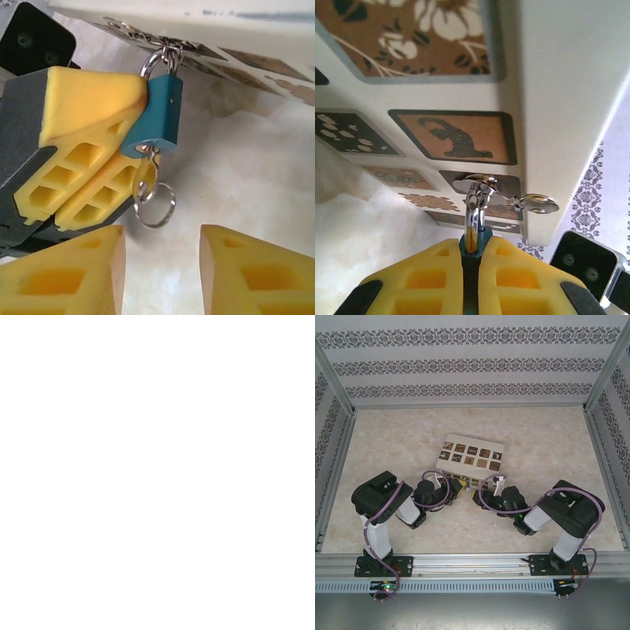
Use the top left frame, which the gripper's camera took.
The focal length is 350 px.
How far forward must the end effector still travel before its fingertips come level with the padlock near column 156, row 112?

3.6 cm

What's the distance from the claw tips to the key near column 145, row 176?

4.5 cm

